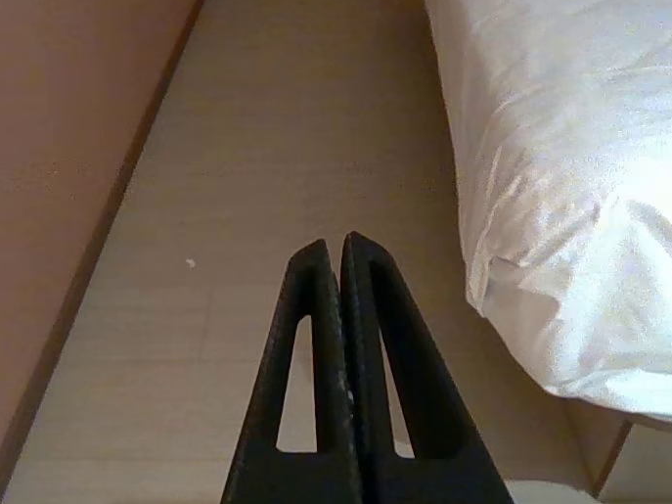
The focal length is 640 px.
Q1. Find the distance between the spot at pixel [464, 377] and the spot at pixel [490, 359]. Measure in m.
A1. roughly 0.063 meters

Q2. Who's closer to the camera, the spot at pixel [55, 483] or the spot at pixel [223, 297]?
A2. the spot at pixel [55, 483]

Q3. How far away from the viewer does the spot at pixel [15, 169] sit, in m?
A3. roughly 1.019 meters

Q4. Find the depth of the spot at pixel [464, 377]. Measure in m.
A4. roughly 1.079 meters

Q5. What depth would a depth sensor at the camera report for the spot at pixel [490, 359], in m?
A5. roughly 1.107 meters

